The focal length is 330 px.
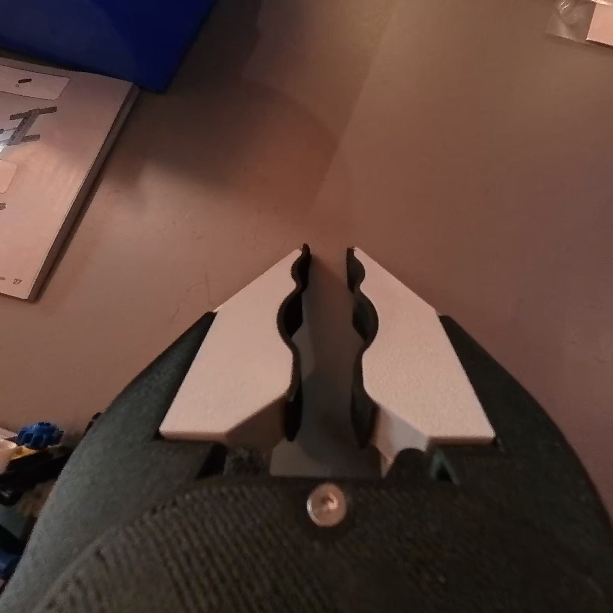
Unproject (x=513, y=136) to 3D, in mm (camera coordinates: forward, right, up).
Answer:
(156, 109, 90)

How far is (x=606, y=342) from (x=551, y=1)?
20.1cm

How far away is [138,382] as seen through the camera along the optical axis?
78 mm

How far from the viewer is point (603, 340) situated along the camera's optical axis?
0.135 m

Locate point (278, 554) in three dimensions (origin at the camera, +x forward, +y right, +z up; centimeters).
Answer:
(4.8, -0.3, -3.3)

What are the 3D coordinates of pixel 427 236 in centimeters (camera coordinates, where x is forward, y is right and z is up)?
(15.2, 5.9, 3.5)

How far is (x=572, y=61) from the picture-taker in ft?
0.526

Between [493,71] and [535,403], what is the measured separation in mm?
188

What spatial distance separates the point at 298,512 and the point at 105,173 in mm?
190

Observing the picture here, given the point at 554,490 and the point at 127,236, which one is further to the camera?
the point at 127,236

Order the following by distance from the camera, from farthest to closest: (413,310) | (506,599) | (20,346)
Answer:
(20,346) → (413,310) → (506,599)

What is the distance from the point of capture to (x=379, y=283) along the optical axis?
10.6 centimetres

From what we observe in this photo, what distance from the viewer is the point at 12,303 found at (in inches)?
6.52

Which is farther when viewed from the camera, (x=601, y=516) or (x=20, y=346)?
(x=20, y=346)

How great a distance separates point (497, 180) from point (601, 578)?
158 millimetres

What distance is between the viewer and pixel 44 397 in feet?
0.510

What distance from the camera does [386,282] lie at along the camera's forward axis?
4.15 inches

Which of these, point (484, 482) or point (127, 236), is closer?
point (484, 482)

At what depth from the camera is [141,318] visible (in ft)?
0.519

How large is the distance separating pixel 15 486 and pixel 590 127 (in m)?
0.285

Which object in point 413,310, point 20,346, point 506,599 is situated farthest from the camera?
point 20,346

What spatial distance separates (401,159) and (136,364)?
16.0cm

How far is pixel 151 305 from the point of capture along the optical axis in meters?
0.159
